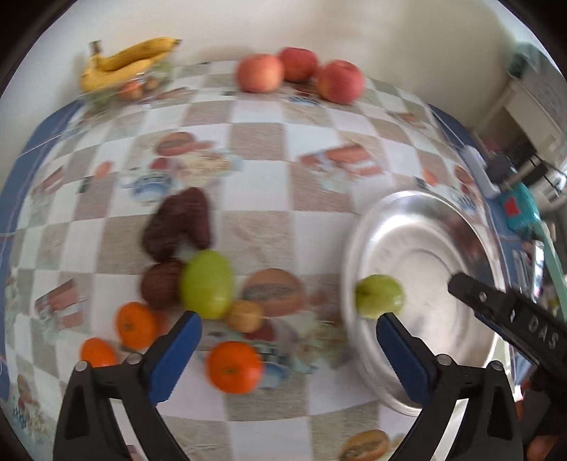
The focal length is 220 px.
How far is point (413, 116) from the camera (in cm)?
32.0
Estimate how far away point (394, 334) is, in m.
0.086
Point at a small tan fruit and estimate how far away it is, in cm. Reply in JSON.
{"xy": [245, 316], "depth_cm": 14.0}
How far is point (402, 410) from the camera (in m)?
0.117
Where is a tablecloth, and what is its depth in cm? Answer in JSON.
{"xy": [255, 170], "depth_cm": 20.5}
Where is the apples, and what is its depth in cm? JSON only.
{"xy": [260, 73], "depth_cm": 22.3}
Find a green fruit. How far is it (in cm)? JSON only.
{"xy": [379, 297], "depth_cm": 14.6}
